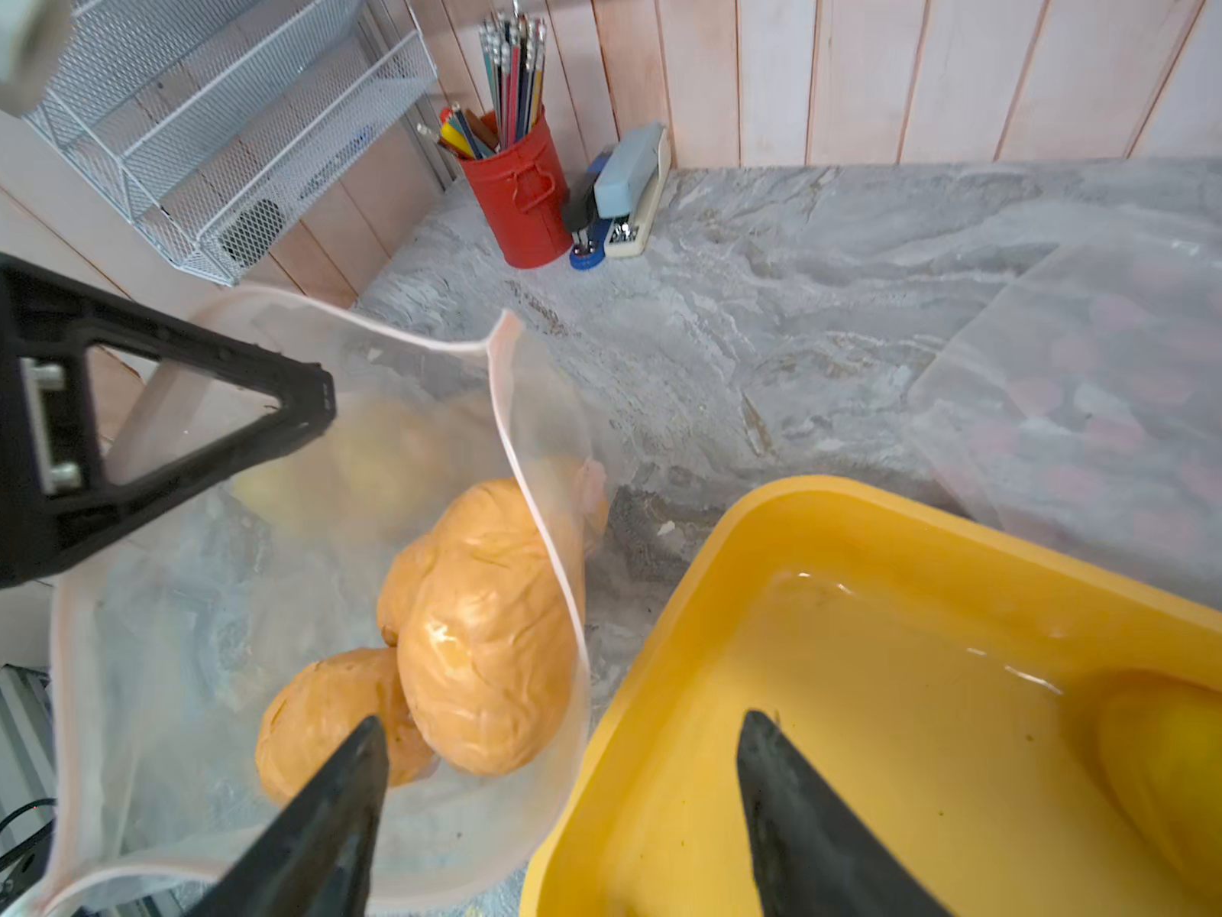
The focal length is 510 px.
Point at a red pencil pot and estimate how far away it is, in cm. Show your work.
Pixel: (516, 183)
Endpoints: (485, 214), (563, 177)
Span in the image = sqrt((563 - 485)^2 + (214 - 177)^2) = 86 px
Physical span: about 8.4 cm
Depth = focal length * physical span / span in the image = 510 * 8.4 / 86 = 49.8 cm
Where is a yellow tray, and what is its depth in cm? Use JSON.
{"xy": [924, 644], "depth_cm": 26.1}
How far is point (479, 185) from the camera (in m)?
0.491
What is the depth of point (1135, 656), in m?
0.209
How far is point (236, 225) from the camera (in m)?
0.478
